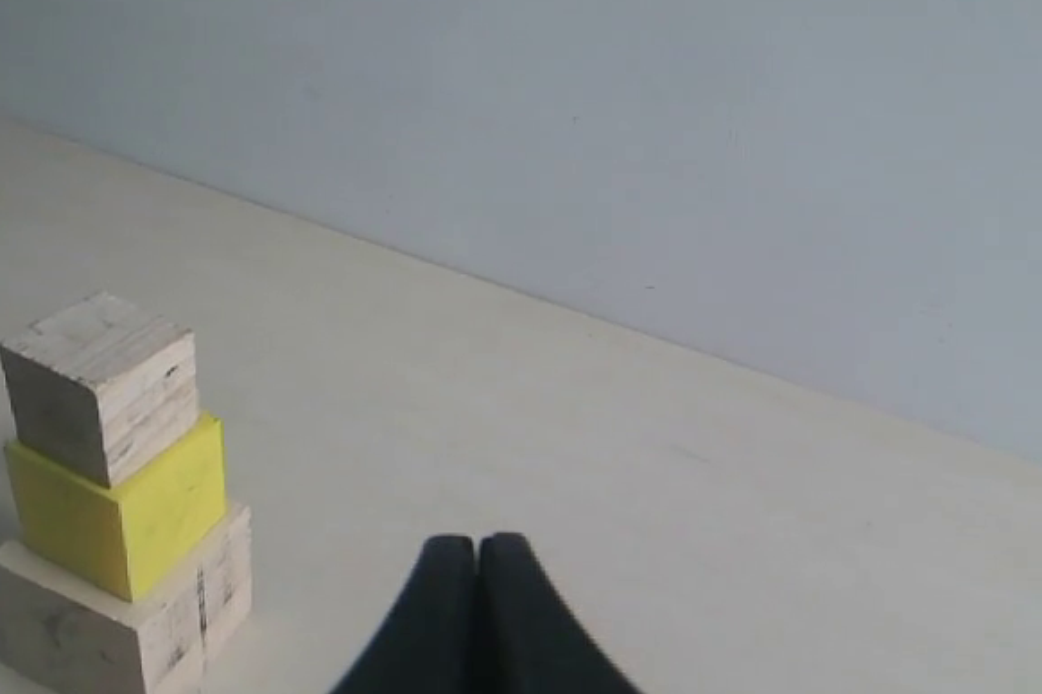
Between the small wood cube near 128,659 and the medium pale bare-wood cube near 103,372, which is nearer the lens? Answer in a sentence. Pretty sure it's the medium pale bare-wood cube.
Judging by the image, how wide do you think the medium pale bare-wood cube near 103,372 is? Answer in a sentence. That'd be about 7.5 centimeters.
Along the viewing direction, how far away is the yellow cube near 119,537? Answer in a sentence. The depth is 35.0 centimeters.
